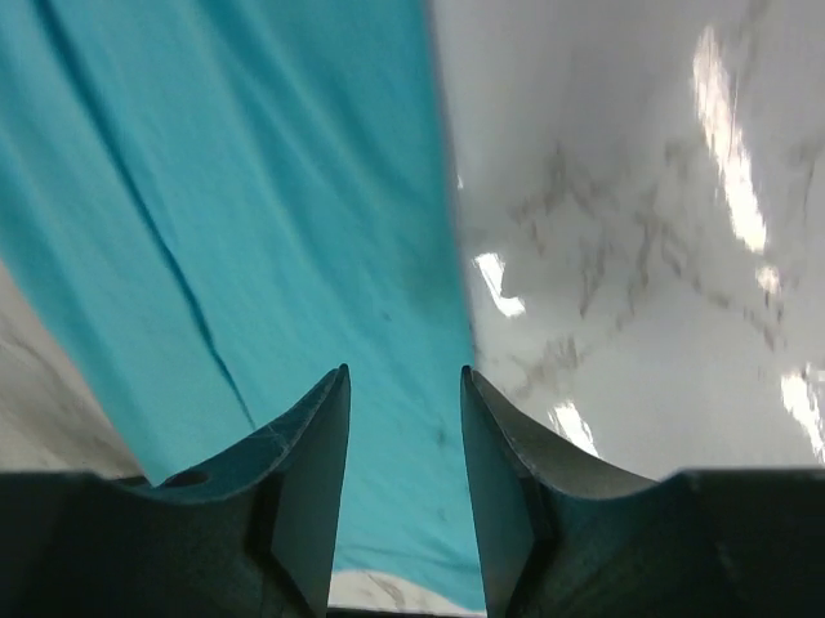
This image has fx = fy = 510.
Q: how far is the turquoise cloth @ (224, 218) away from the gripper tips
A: Close to 3.7 inches.
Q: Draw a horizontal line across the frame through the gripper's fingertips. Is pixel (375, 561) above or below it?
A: Pixel (375, 561) appears below the gripper's fingertips in the frame.
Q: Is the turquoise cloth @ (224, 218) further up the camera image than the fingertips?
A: Yes.
